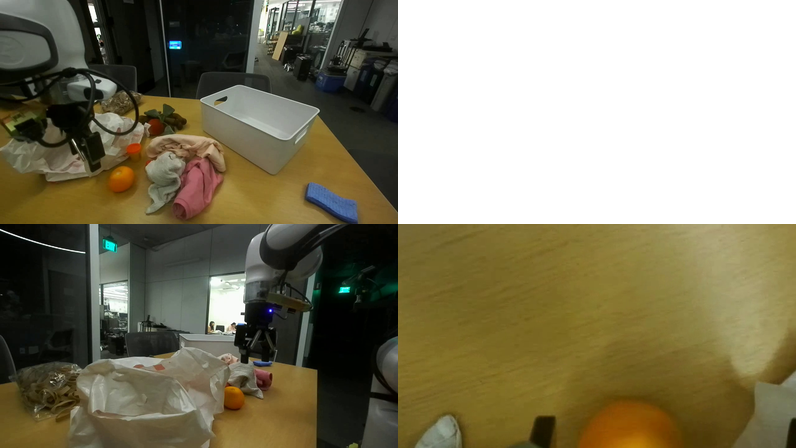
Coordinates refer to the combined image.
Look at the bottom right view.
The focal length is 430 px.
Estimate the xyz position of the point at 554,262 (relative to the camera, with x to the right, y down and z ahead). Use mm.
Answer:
(-30, -50, 303)

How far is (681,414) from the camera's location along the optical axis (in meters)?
0.328

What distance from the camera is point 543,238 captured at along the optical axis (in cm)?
30.0

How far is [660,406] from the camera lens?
32.6 cm

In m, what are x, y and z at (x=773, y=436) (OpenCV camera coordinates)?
(0.110, 0.063, 0.266)

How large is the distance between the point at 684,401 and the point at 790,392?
3.06 inches

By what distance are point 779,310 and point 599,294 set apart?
0.132 metres

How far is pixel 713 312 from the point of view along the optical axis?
0.315 metres

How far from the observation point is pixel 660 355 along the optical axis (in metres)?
0.319

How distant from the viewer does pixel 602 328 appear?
0.312m

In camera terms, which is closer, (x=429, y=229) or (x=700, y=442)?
(x=429, y=229)

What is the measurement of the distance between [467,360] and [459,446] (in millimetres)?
66

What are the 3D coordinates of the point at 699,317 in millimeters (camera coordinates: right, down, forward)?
(74, -13, 315)

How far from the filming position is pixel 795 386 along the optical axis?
1.059ft

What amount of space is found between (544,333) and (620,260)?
0.241 feet

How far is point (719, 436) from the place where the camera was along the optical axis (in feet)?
1.091

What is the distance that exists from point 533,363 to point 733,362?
14.9 cm

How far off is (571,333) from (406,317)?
116 mm

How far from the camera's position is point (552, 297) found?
12.07 inches
